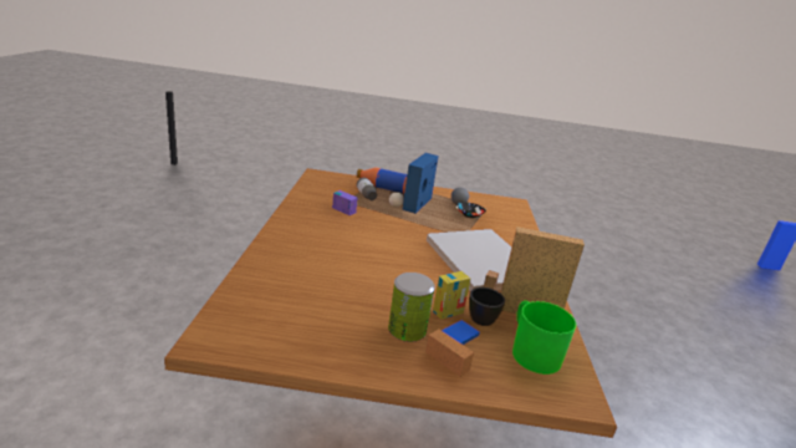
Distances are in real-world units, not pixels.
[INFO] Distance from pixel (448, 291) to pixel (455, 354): 15.3 cm
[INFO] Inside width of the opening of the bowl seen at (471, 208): 8.5 cm
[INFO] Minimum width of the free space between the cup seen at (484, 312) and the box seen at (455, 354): 10.9 cm
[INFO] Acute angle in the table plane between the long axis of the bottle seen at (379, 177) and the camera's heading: 76 degrees
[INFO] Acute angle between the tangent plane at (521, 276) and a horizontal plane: 90 degrees
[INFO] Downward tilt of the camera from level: 25 degrees
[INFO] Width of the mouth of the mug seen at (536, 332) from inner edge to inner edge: 9.2 cm
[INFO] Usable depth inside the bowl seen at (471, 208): 1.7 cm
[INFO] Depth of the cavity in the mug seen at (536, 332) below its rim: 8.7 cm
